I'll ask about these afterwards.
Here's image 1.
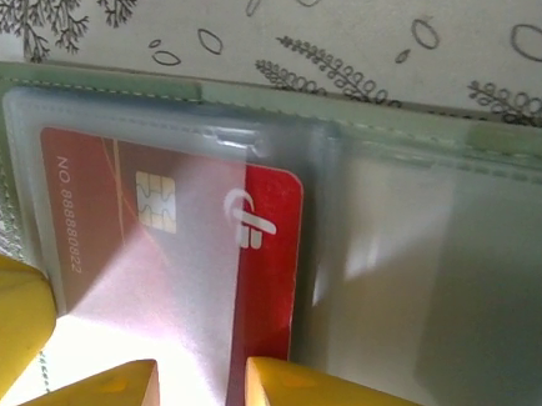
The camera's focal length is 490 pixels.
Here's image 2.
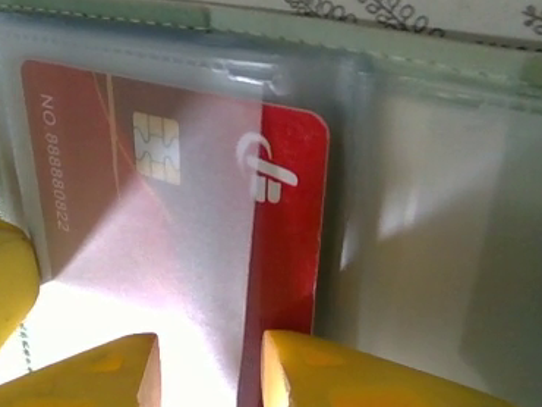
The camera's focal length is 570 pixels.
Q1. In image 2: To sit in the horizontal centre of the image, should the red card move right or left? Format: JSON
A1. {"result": "right"}

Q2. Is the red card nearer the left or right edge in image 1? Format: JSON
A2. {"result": "left"}

